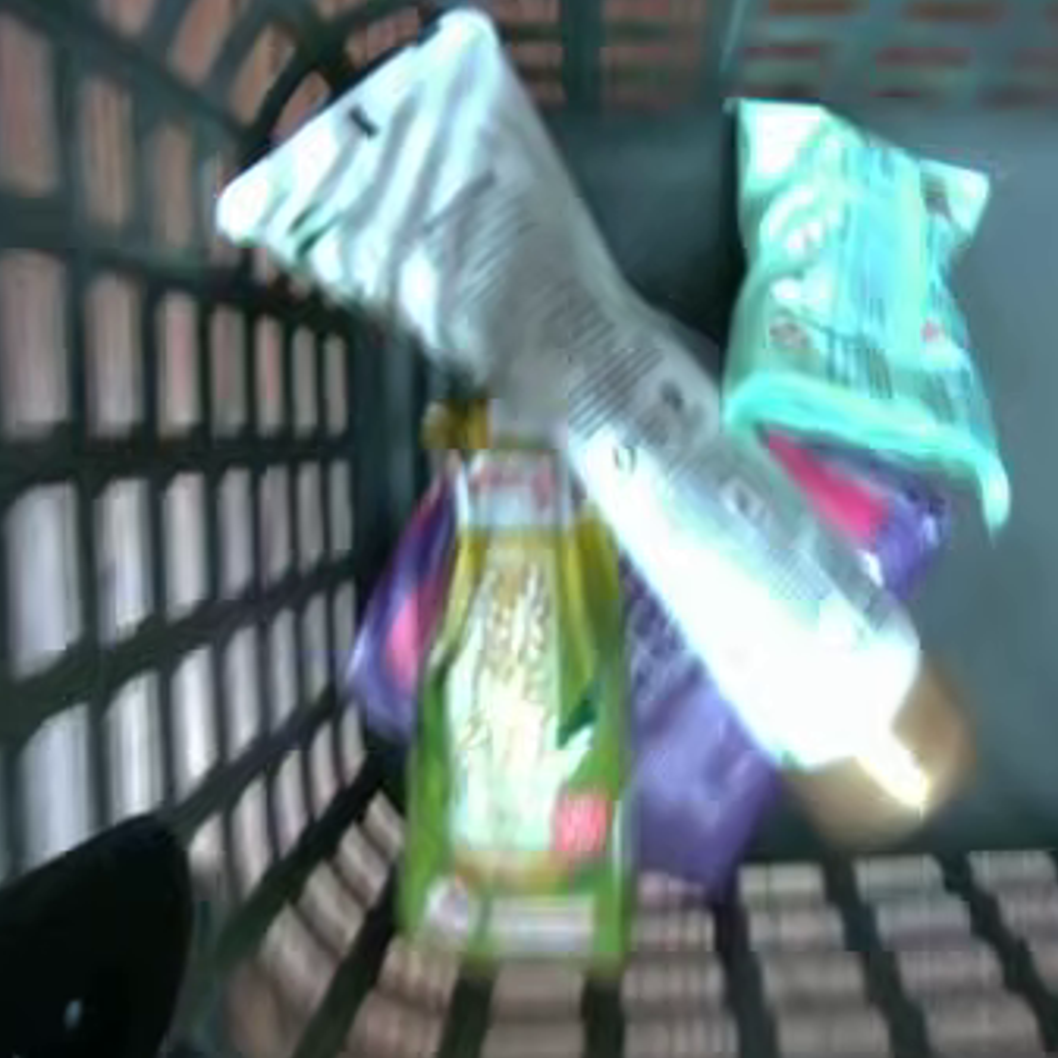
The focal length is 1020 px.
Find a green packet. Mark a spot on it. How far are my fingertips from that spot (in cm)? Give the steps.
Where the fingertips would meet: at (663, 874), depth: about 9.5 cm
Green packet: at (519, 846), depth: about 28.0 cm
Forward = object depth - fingertip depth = 28.0 - 9.5 = 18.5 cm
Right of the fingertips: about -4.1 cm
Down from the fingertips: about 5.8 cm
Straight-line distance = sqrt(forward^2 + right^2 + down^2) = sqrt(18.5^2 + (-4.1)^2 + 5.8^2) = 19.8 cm
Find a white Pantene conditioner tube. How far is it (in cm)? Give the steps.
Location: (412, 202)
Edges: (337, 102), (910, 823)
Size in the image = sqrt((910 - 337)^2 + (823 - 102)^2) = 921 px
True size: about 25.5 cm
Depth = focal length * true size / size in the image = 1020 * 25.5 / 921 = 28.2 cm
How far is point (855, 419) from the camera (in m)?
0.277
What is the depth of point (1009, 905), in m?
0.334
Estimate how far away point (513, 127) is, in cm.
28.9
